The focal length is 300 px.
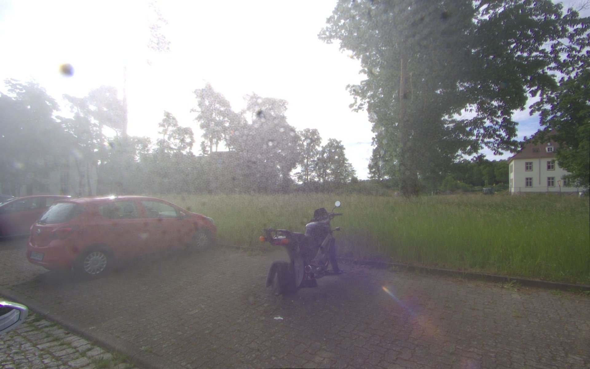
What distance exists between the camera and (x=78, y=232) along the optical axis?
17.6 feet

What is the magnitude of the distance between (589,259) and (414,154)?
15.5 meters

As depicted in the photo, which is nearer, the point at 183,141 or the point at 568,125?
the point at 568,125

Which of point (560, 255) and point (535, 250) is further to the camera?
point (535, 250)

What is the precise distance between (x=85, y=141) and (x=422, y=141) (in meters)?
79.9

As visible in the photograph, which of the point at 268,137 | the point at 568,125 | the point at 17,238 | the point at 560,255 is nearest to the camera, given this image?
the point at 560,255

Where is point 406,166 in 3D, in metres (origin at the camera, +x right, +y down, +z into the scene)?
(8.86, -1.81, 24.02)

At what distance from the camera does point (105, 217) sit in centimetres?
580

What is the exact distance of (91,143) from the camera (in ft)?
242

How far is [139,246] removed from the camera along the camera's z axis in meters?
6.29

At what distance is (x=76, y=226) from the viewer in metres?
5.36

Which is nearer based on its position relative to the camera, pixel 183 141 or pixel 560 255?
pixel 560 255

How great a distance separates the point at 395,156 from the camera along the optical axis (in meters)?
28.2

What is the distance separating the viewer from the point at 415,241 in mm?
6226

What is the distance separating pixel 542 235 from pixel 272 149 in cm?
5252

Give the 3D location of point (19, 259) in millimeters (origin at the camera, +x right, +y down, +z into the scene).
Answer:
(-6645, 1603, 7270)

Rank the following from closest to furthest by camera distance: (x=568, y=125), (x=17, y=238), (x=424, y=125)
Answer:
(x=17, y=238)
(x=424, y=125)
(x=568, y=125)

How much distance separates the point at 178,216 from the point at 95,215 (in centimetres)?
187

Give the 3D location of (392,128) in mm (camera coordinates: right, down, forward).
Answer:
(8428, -5146, 26267)

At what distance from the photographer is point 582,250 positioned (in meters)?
5.02

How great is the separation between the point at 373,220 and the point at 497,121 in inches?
894

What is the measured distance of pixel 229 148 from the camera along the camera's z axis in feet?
229

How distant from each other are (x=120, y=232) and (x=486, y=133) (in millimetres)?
26940
